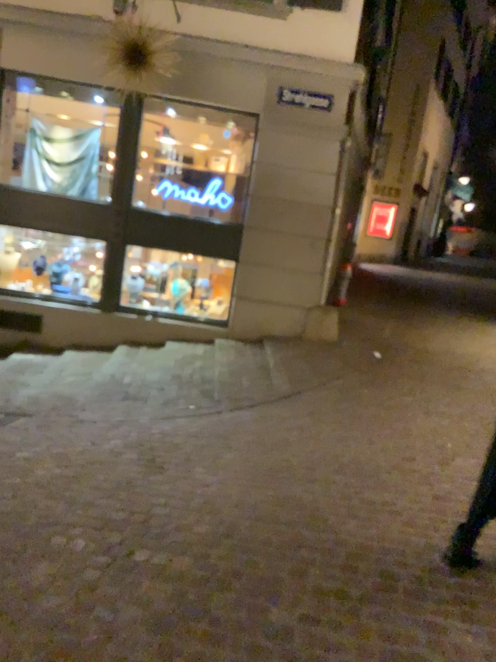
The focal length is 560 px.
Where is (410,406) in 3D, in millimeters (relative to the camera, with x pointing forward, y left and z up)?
(4992, -1470, -738)

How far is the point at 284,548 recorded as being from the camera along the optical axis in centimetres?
259

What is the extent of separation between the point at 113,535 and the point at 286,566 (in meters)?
0.84

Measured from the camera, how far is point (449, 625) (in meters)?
2.09

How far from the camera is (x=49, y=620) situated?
2.02 metres

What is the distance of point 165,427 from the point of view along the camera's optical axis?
14.5ft

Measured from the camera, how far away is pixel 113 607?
2107mm

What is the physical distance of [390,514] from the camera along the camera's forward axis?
117 inches

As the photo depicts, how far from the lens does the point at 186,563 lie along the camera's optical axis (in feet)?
7.95

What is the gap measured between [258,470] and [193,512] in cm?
72

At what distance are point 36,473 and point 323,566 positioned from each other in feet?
6.14

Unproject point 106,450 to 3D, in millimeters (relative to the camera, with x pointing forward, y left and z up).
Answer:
(3852, 979, -874)

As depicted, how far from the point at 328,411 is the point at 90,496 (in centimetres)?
241

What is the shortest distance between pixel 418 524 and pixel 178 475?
1.42 metres

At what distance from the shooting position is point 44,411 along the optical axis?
15.8 feet

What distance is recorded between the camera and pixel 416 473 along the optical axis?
140 inches

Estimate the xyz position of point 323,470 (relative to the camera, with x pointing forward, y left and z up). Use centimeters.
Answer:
(357, -49, -94)
